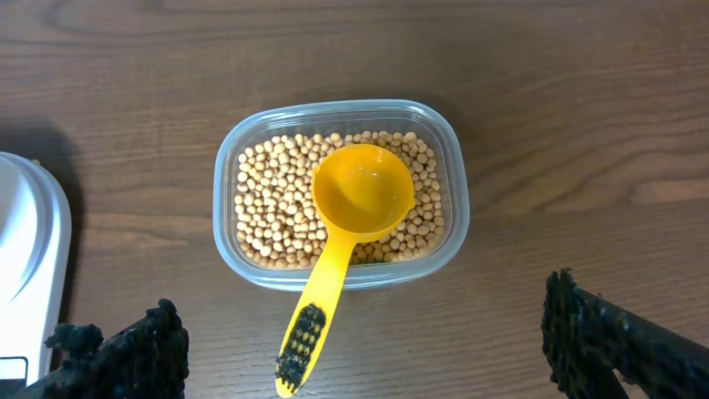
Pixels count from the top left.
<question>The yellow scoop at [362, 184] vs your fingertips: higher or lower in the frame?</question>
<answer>Higher.</answer>
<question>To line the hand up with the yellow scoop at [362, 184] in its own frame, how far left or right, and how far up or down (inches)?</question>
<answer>Right 0.3 inches / down 0.9 inches.</answer>
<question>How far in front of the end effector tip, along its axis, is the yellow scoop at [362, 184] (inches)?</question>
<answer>6.0 inches.</answer>
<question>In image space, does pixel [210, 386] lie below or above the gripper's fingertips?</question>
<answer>Below.</answer>
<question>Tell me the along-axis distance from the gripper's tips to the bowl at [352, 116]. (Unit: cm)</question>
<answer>17.5 centimeters.</answer>
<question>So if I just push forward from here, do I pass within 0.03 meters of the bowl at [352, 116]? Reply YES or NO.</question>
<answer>YES.</answer>
